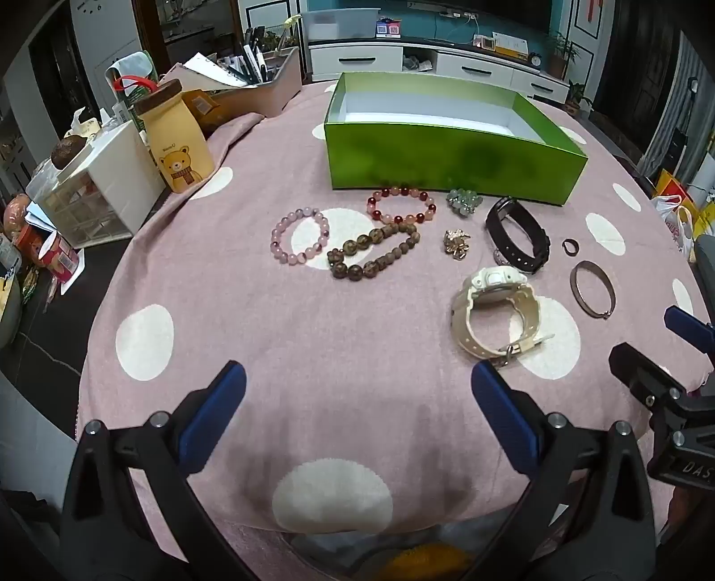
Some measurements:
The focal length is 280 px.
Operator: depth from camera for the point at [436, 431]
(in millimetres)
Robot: ~146 millimetres
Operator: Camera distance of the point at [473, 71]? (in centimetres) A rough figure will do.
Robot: ~137 centimetres
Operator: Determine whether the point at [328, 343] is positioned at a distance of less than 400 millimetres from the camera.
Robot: yes
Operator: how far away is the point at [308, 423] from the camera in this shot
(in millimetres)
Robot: ~151 millimetres
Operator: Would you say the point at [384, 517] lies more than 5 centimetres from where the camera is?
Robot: yes
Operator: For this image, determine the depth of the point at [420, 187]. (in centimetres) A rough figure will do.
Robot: ~26 centimetres
